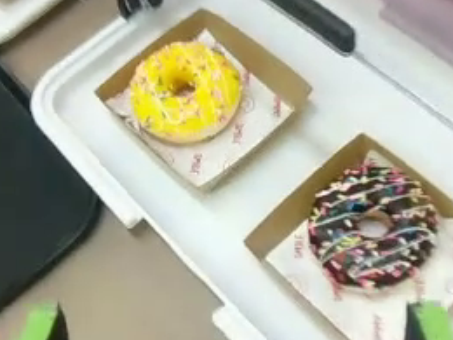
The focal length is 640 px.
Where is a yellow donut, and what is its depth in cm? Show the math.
Pixel: (185, 89)
Edge pixels: (131, 92), (241, 92)
Span in the image = 241 − 131 = 110 px
True span ≈ 9.4 cm
Depth = focal length × true span ÷ span in the image = 640 × 9.4 ÷ 110 = 54.7 cm
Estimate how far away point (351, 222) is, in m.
0.43
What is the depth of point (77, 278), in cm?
50.3
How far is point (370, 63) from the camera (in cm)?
52.7
